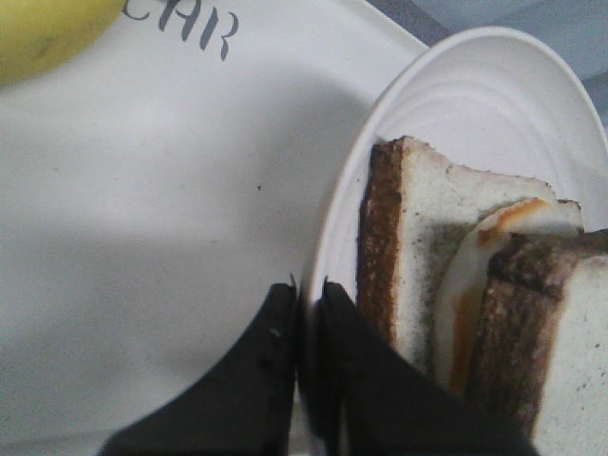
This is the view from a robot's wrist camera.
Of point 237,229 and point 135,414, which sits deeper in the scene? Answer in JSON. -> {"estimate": "point 237,229"}
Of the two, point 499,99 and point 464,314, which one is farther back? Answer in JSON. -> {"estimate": "point 499,99"}
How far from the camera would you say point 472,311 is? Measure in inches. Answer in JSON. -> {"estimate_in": 5.5}
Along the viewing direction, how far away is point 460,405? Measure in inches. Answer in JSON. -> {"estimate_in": 2.7}
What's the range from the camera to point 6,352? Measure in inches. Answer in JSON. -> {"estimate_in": 6.0}
